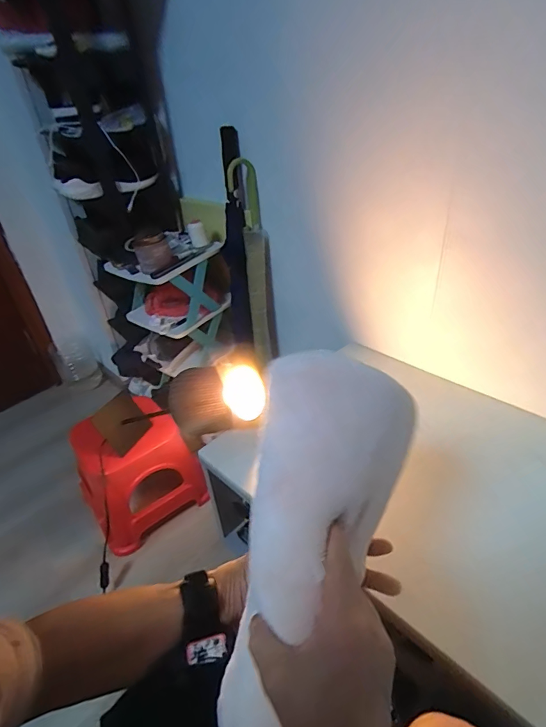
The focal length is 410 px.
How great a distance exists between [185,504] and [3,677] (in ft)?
2.942

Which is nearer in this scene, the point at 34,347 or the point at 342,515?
the point at 342,515

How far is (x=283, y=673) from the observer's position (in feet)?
0.894

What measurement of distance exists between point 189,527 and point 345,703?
3.109 feet

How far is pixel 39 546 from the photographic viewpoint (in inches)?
43.01

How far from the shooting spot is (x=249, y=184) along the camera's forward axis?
1033mm

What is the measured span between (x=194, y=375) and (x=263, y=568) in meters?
0.542

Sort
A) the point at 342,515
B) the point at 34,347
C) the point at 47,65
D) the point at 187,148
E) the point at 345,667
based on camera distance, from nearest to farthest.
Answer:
the point at 345,667 → the point at 342,515 → the point at 47,65 → the point at 187,148 → the point at 34,347

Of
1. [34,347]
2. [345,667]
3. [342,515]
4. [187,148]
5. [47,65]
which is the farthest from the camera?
[34,347]

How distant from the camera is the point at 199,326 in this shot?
1142mm

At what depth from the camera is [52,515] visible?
1.173 meters

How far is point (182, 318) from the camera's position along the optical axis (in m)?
1.130

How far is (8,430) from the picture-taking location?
145.9cm

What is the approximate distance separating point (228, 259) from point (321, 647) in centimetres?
101.5

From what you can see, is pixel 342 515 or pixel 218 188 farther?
pixel 218 188

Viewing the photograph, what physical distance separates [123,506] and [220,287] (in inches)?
24.93

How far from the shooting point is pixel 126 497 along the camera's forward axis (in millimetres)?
1050

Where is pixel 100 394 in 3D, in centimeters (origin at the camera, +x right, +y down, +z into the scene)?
(-65.3, 11.7, 155.5)

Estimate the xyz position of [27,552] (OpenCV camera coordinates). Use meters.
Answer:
(-0.647, 0.496, 1.080)

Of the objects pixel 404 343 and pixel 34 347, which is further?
pixel 34 347

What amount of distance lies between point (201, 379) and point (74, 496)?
0.712 m

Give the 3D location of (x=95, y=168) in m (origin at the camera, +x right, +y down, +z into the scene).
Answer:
(-0.454, -0.501, 1.055)

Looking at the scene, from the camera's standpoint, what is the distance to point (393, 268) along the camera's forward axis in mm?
1007
